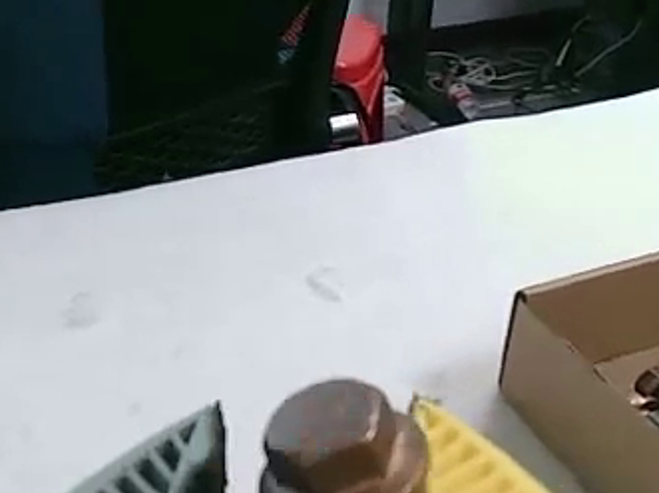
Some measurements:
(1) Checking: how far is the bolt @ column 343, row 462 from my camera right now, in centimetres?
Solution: Around 10.4 cm.
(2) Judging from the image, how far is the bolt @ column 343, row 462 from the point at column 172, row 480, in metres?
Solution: Around 0.020 m.
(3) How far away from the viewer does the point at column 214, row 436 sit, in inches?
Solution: Around 4.5 in.
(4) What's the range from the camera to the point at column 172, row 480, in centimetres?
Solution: Around 10.4 cm.
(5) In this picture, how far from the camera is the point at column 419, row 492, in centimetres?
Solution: Around 10.4 cm.
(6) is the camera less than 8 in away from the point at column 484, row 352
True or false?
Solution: False.
